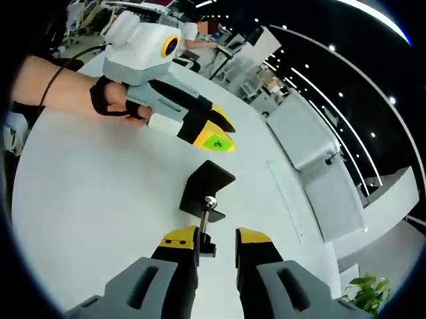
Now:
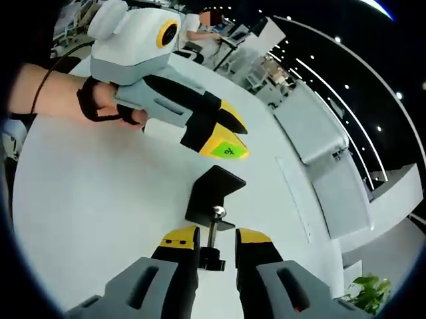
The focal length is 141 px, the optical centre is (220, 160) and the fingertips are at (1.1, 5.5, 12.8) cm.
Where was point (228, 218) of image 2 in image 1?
[219, 209]
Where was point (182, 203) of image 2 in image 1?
[177, 195]
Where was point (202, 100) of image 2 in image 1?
[196, 102]
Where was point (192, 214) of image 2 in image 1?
[185, 204]
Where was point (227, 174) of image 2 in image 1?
[219, 169]
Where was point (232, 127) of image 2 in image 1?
[221, 125]
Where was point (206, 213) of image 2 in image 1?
[198, 203]
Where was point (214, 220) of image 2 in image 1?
[206, 209]
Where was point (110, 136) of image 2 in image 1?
[113, 132]
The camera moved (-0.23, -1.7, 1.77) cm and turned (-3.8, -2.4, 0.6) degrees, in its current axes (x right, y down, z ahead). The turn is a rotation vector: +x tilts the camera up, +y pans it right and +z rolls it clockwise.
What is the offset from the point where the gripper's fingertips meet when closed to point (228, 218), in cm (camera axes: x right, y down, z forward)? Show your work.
Same point in image 1: (219, 209)
Lens distortion: too large to triangulate
Estimated depth ≈ 18.9 cm
Right of the camera ≈ 1.2 cm
Down from the camera ≈ 8.4 cm
Offset = (right, down, depth) − fingertips = (1.2, 8.4, 18.9) − (1.1, 5.5, 12.8) = (0.1, 2.9, 6.1) cm
Between the fingers? no
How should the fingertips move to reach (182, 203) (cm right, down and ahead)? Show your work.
Same point in image 1: (177, 195)
Lens distortion: small
With the camera's turn undone = (177, 195) rotated by (3.8, 2.4, -0.6) degrees = (184, 185)
Parallax in y = 185 − 203 = -18 px
Pixels from centre = 185 − 160 = 25 px
Depth = (focal length × move down − pixels from centre × move ahead) / parallax = (141 × (-1.7) − 25 × 1.77) / (-18) = (-239.7 − 44.25) / (-18) = -283.95 / (-18) = 15.8 cm
Right of the camera ≈ -4.4 cm
Down from the camera ≈ 5.2 cm
Offset = (right, down, depth) − fingertips = (-4.4, 5.2, 15.8) − (1.1, 5.5, 12.8) = (-5.5, -0.3, 3.0) cm
Between the fingers? no
